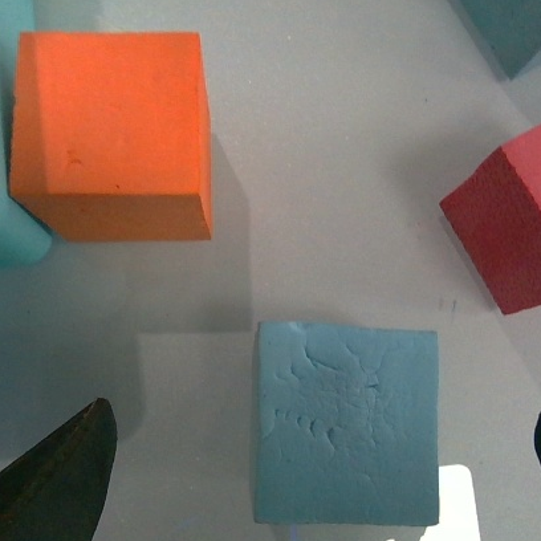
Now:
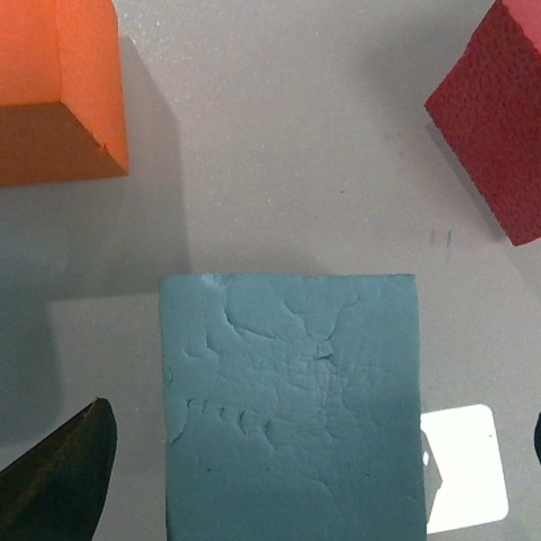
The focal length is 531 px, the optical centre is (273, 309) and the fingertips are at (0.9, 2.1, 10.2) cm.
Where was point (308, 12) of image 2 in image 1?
[350, 125]
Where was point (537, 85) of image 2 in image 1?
[524, 206]
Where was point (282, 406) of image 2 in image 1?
[341, 419]
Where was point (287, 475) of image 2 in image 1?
[342, 468]
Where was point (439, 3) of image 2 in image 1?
[452, 126]
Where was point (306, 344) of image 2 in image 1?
[360, 375]
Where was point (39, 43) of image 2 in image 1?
[185, 153]
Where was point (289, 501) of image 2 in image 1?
[343, 487]
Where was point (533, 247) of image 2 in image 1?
[518, 317]
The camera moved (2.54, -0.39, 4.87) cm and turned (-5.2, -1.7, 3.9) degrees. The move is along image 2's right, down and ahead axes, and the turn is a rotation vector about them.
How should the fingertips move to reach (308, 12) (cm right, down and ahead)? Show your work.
In image 1: (350, 125)
Lens distortion: small
Without the rotation = (350, 125) rotated by (5.2, 1.7, -3.9) degrees = (354, 63)
Parallax in y = 63 - 12 = 51 px
Pixels from centre = 63 - 309 = -246 px
Depth = (focal length × move down - pixels from centre × move ahead) / parallax = (531 × (-0.39) - (-246) × 4.87) / 51 = (-207.09 - (-1198.02)) / 51 = 990.93 / 51 = 19.4 cm
Right of the camera = (x - centre x) × depth / focal length = (308 - 273) × 19.4 / 531 = 1.3 cm
Down from the camera = (y - centre y) × depth / focal length = (12 - 309) × 19.4 / 531 = -10.9 cm
Offset = (right, down, depth) - fingertips = (1.3, -10.9, 19.4) - (0.9, 2.1, 10.2) = (0.4, -13.0, 9.2) cm
Would closing now pinch that exact spot? no
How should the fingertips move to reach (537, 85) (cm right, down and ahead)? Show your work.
In image 1: (524, 206)
Lens distortion: small
Without the rotation = (524, 206) rotated by (5.2, 1.7, -3.9) degrees = (540, 135)
Parallax in y = 135 - 85 = 50 px
Pixels from centre = 135 - 309 = -174 px
Depth = (focal length × move down - pixels from centre × move ahead) / parallax = (531 × (-0.39) - (-174) × 4.87) / 50 = (-207.09 - (-847.38)) / 50 = 640.29 / 50 = 12.8 cm
Right of the camera = (x - centre x) × depth / focal length = (537 - 273) × 12.8 / 531 = 6.4 cm
Down from the camera = (y - centre y) × depth / focal length = (85 - 309) × 12.8 / 531 = -5.4 cm
Offset = (right, down, depth) - fingertips = (6.4, -5.4, 12.8) - (0.9, 2.1, 10.2) = (5.5, -7.5, 2.6) cm
Would closing now pinch that exact spot? no
